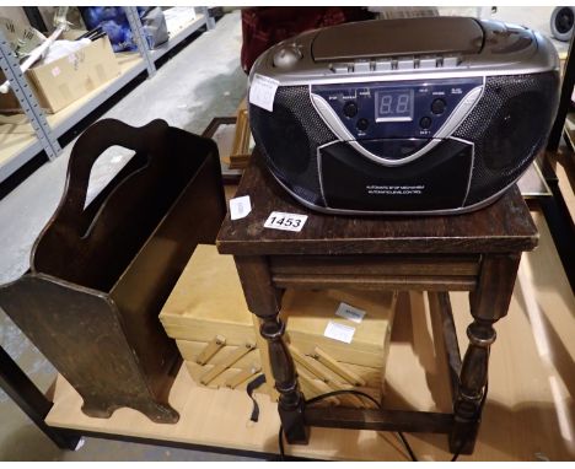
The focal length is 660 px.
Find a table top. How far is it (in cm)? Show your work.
Position in the image: (371, 228)
Endpoints: (224, 221), (536, 233)
Apparent span = √((536 - 224)² + (233 - 221)²) = 312 px
Actual span ≈ 39.2 cm
Depth = focal length · actual span / apparent span = 660 · 39.2 / 312 = 82.9 cm
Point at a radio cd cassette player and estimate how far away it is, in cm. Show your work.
Position in the image: (403, 113)
Endpoints: (251, 125), (555, 98)
Apparent span = √((555 - 251)² + (125 - 98)²) = 305 px
Actual span ≈ 36.2 cm
Depth = focal length · actual span / apparent span = 660 · 36.2 / 305 = 78.3 cm
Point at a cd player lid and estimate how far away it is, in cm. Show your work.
Position in the image: (398, 38)
Endpoints: (312, 43), (482, 33)
Apparent span = √((482 - 312)² + (43 - 33)²) = 170 px
Actual span ≈ 20.8 cm
Depth = focal length · actual span / apparent span = 660 · 20.8 / 170 = 80.8 cm
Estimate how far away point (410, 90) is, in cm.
74.8
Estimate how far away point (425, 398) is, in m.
1.235
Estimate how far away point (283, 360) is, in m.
1.027
